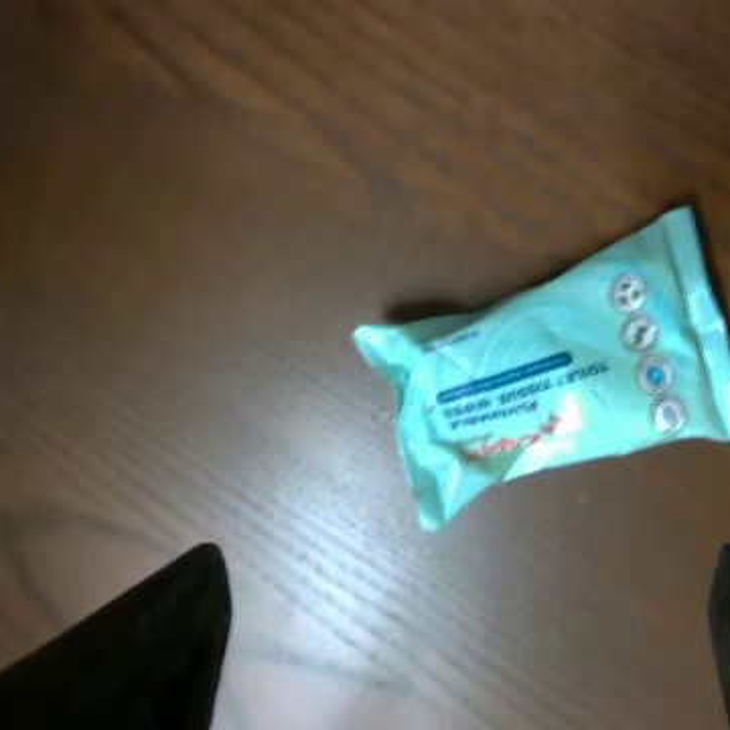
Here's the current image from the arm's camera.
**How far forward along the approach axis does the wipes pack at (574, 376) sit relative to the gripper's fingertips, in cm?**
14.2cm

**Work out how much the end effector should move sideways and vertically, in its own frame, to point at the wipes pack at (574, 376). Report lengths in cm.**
Right 3.9cm and down 3.2cm

